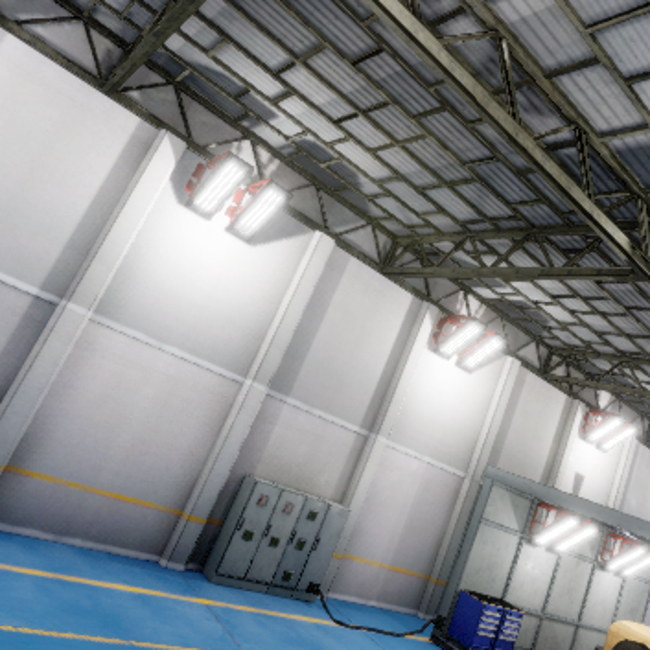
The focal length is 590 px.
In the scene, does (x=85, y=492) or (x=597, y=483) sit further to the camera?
(x=597, y=483)

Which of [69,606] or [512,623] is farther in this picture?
[512,623]

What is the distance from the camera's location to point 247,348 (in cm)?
1392

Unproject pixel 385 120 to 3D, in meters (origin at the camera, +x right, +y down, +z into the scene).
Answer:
(1.15, -3.74, 10.45)

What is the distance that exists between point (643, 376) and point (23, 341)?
17314mm

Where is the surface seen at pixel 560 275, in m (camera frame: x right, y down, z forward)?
(4.50, -0.95, 10.61)

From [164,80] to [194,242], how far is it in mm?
3393

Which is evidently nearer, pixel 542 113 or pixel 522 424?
pixel 542 113

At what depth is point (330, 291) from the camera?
14884 mm

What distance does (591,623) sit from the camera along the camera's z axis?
60.6ft

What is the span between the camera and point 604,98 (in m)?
7.35

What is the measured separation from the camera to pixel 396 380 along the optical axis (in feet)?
52.3

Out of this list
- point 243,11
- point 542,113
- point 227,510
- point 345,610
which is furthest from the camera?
point 345,610

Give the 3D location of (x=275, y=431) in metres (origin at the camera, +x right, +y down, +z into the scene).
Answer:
(-1.06, 2.47, 14.44)

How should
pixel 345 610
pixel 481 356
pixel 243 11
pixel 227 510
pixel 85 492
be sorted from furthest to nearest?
1. pixel 481 356
2. pixel 345 610
3. pixel 227 510
4. pixel 85 492
5. pixel 243 11

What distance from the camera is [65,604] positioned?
9790 millimetres

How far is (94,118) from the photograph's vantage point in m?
11.9

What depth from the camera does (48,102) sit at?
454 inches

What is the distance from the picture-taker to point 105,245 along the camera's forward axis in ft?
39.4

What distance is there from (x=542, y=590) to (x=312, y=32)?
16.1m

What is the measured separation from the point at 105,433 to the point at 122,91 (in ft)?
22.3

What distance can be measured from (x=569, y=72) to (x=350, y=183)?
7.16 metres

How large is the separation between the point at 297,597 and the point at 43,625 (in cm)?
670
